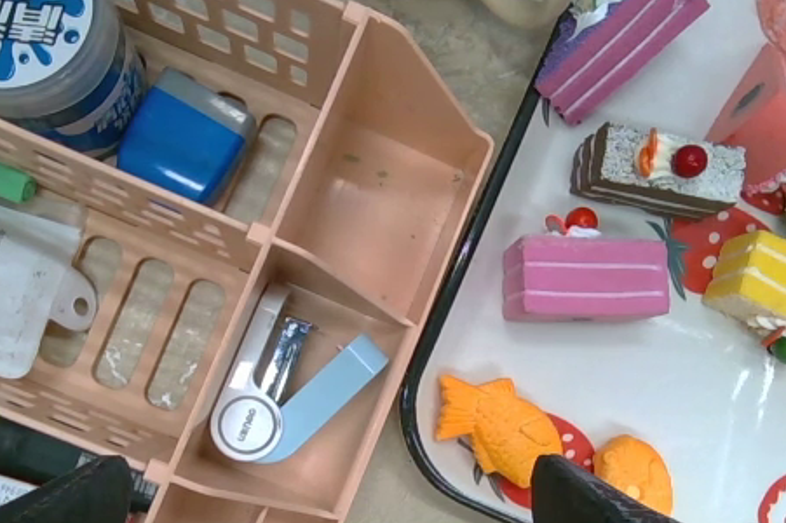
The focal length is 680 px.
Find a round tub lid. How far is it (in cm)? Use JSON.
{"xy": [13, 2], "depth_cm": 22.0}
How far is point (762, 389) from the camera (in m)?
0.322
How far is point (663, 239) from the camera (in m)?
0.320
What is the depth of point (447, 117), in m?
0.268
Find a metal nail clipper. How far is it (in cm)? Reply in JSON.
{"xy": [286, 358], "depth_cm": 25.1}
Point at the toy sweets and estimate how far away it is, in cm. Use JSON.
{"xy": [584, 276], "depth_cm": 28.5}
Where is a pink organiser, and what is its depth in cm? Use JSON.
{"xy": [375, 159], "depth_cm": 30.6}
